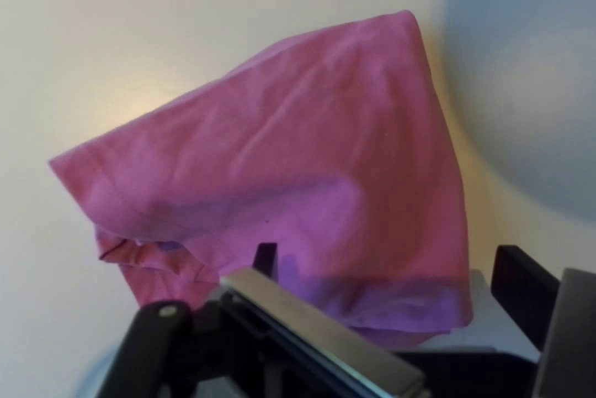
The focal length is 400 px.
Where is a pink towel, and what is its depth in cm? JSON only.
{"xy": [295, 156], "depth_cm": 17.7}
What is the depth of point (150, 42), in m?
0.23
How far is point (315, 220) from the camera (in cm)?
18.0
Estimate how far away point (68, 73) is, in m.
0.22
